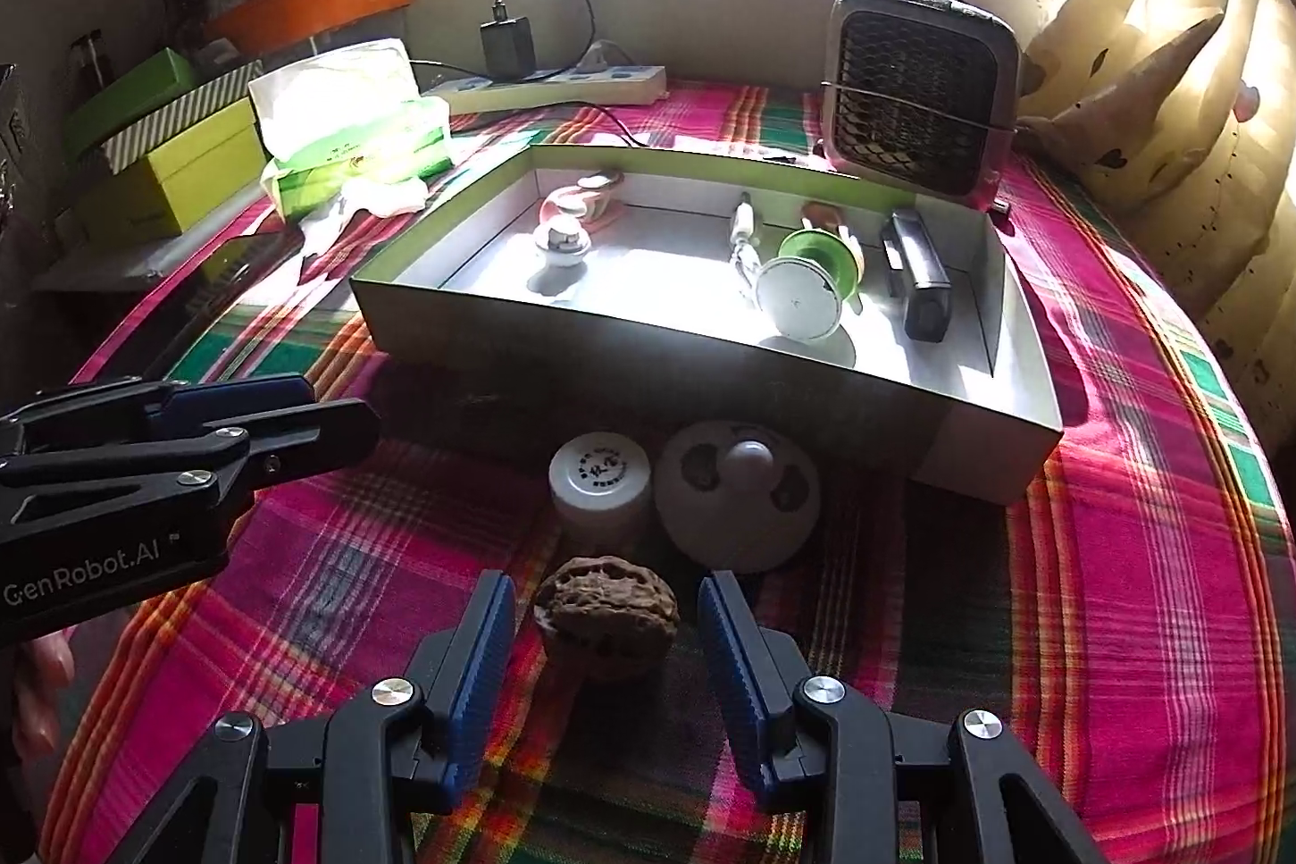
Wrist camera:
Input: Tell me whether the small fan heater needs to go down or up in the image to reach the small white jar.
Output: down
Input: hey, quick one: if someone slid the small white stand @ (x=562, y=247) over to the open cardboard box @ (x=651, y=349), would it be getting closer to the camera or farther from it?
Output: closer
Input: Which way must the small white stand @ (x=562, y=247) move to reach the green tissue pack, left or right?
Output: left
